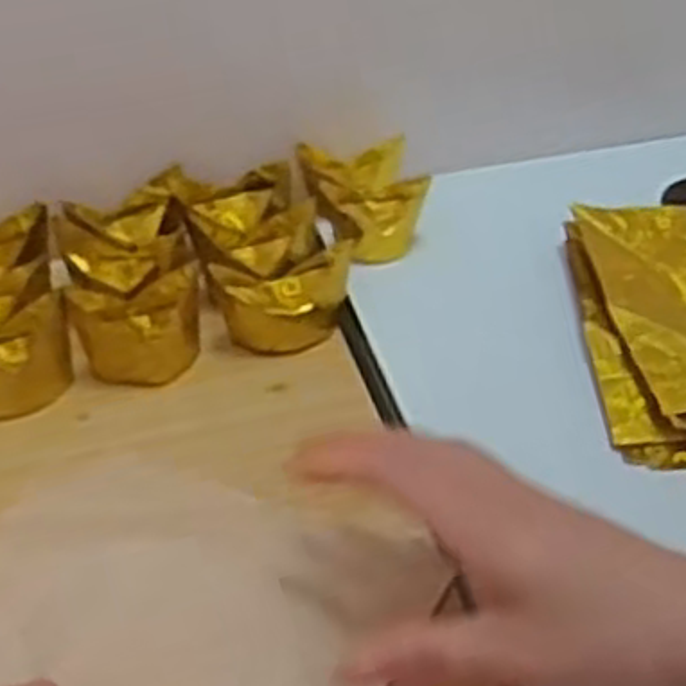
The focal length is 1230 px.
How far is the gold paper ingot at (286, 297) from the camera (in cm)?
54.6
